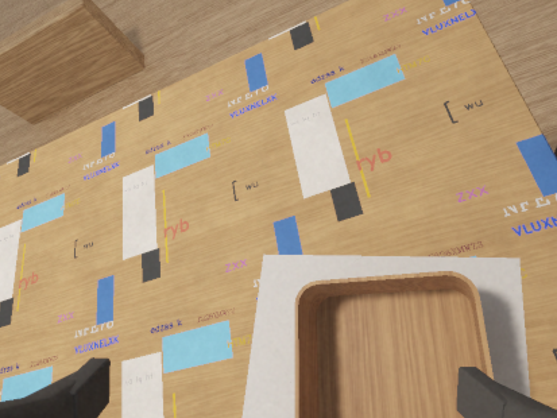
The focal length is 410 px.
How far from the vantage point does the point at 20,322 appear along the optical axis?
24.83 inches

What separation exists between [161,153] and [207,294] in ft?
0.840

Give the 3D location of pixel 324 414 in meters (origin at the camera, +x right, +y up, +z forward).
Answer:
(0.048, -0.213, 0.413)

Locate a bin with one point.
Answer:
[386,355]

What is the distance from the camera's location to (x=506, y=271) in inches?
15.83

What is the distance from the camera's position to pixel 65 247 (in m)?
0.655

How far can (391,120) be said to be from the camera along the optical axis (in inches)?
20.22

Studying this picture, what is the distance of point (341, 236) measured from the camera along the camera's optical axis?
0.481 meters

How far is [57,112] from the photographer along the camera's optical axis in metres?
2.293

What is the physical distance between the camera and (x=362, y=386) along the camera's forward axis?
409 millimetres

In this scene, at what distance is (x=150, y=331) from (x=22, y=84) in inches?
82.01

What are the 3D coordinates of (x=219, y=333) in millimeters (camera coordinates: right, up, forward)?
(-72, -155, 495)

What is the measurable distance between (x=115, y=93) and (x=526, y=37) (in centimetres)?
186.0

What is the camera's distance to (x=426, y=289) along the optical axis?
0.415 m
